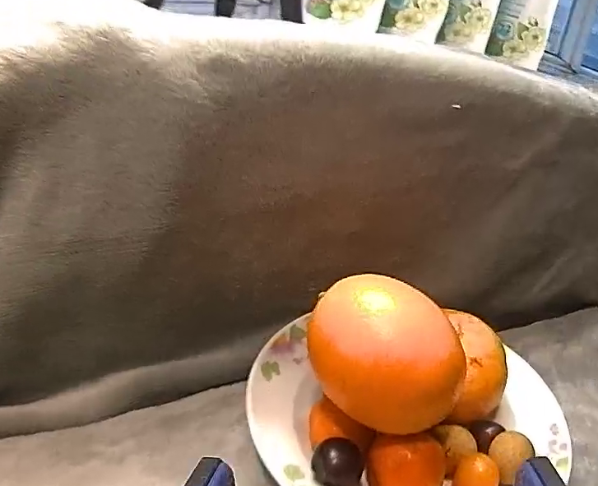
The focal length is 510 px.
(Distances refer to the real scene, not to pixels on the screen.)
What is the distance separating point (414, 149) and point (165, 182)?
0.133 metres

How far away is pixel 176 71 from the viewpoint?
198 mm

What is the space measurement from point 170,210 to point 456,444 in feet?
0.582

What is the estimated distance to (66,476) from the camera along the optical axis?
21.5 cm

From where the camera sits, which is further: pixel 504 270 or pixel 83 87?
pixel 504 270

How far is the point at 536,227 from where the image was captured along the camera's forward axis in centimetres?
33.2

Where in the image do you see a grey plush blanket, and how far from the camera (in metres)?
(137, 215), 0.212 metres

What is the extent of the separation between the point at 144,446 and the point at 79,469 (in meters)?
0.038

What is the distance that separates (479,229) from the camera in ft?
1.038

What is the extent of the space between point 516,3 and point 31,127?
0.462 metres

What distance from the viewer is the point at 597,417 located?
0.289 meters

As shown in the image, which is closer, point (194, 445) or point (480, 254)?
point (194, 445)

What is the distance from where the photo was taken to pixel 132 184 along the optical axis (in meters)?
0.207

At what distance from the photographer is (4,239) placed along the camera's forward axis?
20.0cm

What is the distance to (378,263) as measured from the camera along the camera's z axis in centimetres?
30.3

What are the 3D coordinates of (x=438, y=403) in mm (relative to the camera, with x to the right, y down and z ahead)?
(58, 66, 197)

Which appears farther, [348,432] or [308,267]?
[308,267]

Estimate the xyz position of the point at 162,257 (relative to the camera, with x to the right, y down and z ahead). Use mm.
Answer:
(-64, 5, 230)
